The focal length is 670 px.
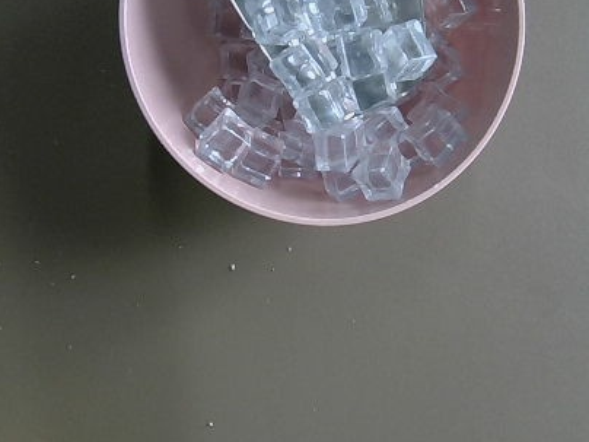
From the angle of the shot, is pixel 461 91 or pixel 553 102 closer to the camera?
pixel 461 91

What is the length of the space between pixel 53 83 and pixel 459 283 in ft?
0.931

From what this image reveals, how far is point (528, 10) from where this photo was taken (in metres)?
0.425

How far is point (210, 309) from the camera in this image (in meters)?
0.427

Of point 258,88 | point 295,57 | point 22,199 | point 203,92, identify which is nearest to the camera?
point 295,57

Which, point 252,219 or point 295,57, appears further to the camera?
point 252,219

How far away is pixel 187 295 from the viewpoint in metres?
0.426

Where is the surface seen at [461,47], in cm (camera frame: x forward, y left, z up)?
(38.1, -9.6, 10.0)

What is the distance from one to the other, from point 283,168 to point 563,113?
0.632ft

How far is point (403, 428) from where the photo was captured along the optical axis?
17.12 inches

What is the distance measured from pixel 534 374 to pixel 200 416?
0.709 ft

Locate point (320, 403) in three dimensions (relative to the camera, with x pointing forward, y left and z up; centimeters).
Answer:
(43.2, -1.6, -11.6)

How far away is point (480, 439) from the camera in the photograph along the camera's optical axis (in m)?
0.437

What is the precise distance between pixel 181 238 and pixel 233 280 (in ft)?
0.138

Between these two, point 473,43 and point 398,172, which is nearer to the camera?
point 398,172

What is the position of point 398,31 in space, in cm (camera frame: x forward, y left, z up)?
(33.2, -5.2, 9.5)

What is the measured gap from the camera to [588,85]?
428 millimetres

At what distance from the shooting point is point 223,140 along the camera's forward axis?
350 millimetres

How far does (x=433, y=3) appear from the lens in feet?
1.216

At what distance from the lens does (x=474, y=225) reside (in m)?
0.430

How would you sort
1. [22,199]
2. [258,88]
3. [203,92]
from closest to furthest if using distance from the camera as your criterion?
1. [258,88]
2. [203,92]
3. [22,199]

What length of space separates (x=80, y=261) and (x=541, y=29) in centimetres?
32.7

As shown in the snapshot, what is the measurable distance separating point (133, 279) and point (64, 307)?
4.5 cm
